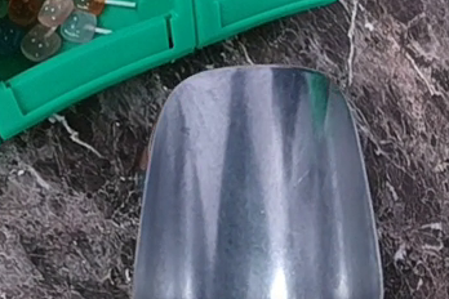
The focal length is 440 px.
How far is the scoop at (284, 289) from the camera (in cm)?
9.6
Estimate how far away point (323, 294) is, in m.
0.094
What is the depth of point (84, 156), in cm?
24.1
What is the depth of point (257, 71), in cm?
12.3
